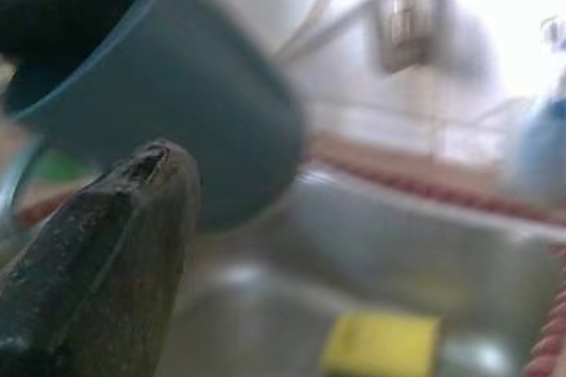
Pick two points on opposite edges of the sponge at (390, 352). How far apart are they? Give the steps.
Physical size ≈ 9.9 cm
Endpoints: (325, 345), (434, 358)
Apparent size = sqrt((434 - 325)^2 + (358 - 345)^2) = 110 px
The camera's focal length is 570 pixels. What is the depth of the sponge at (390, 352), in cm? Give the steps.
Distance = focal length * physical size / apparent size = 570 * 9.9 / 110 = 51.3 cm
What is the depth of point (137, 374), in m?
0.073
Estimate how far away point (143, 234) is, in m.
0.074
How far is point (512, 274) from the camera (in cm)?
46.1
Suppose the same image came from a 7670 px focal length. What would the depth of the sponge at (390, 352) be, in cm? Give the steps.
Distance = focal length * physical size / apparent size = 7670 * 9.9 / 110 = 690.3 cm
